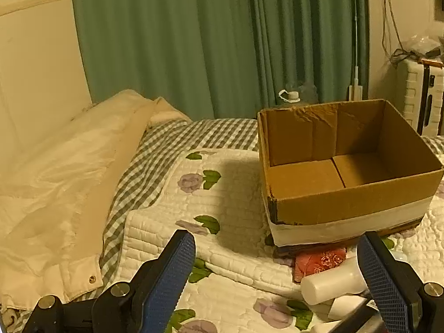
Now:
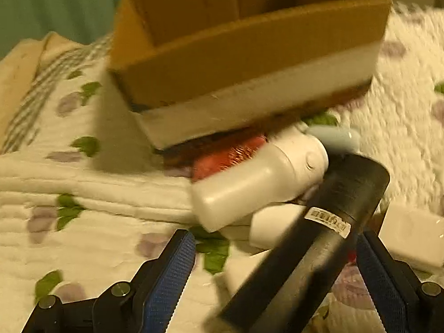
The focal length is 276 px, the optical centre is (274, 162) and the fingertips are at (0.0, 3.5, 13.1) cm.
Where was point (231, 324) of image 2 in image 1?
out of view
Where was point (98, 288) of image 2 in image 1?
[226, 327]
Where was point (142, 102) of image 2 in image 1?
[282, 220]
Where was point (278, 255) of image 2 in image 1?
[346, 323]
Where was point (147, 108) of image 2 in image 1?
[283, 223]
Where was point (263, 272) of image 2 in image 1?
[339, 331]
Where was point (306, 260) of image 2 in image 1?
[364, 327]
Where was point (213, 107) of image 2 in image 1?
[323, 230]
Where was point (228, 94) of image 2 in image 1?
[334, 224]
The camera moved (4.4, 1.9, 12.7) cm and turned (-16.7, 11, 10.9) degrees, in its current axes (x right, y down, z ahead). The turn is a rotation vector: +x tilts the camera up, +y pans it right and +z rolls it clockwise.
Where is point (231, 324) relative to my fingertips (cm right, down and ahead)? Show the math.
Match in image 1: out of view, so can't triangulate
Depth by eye: about 12.1 cm
Right of the camera: about -2.2 cm
Down from the camera: about 8.2 cm
From the fingertips = (right, down, depth) - fingertips = (-2.2, 8.2, 12.1) - (0.0, 3.5, 13.1) = (-2.2, 4.7, -1.0) cm
If I closed now, would that point be between the fingertips? no
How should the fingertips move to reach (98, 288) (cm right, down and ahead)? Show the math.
Match in image 1: (226, 327)
Lens distortion: too large to triangulate
Depth by eye: about 14.1 cm
Right of the camera: about -11.7 cm
Down from the camera: about 8.3 cm
From the fingertips = (right, down, depth) - fingertips = (-11.7, 8.3, 14.1) - (0.0, 3.5, 13.1) = (-11.7, 4.8, 1.0) cm
If I closed now, would that point be between the fingertips? no
